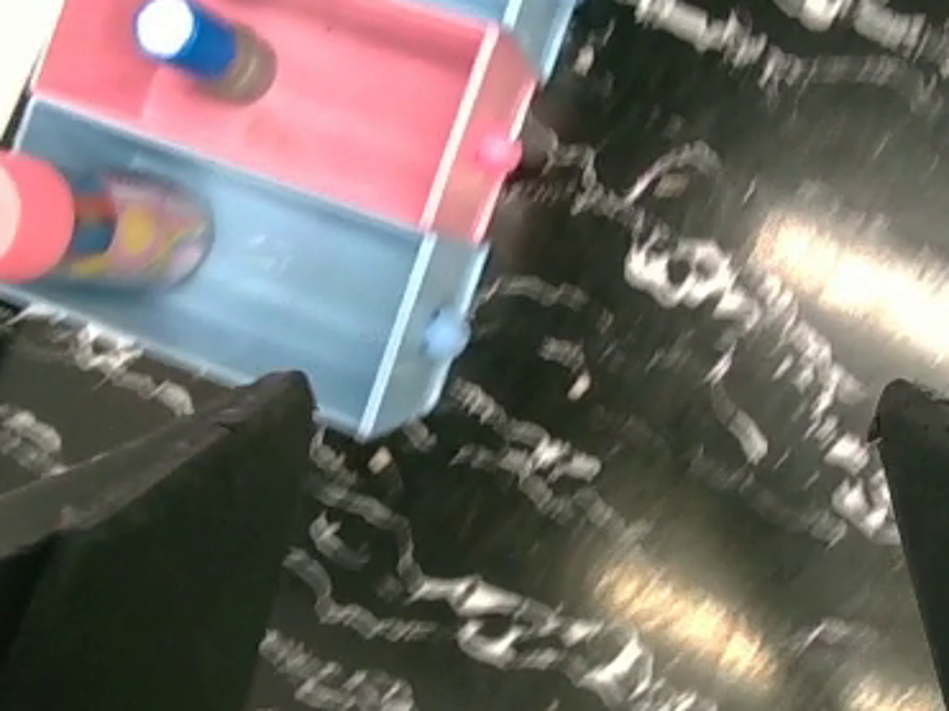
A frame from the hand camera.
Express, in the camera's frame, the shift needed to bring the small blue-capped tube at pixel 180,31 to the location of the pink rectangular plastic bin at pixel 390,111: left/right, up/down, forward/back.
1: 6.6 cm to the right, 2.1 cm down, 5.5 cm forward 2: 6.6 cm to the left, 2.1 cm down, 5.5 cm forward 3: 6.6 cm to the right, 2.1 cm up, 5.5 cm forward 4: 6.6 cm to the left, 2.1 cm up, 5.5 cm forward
1: 6.6 cm to the right, 2.1 cm down, 5.5 cm forward
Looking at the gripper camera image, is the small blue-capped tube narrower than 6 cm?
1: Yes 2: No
1: Yes
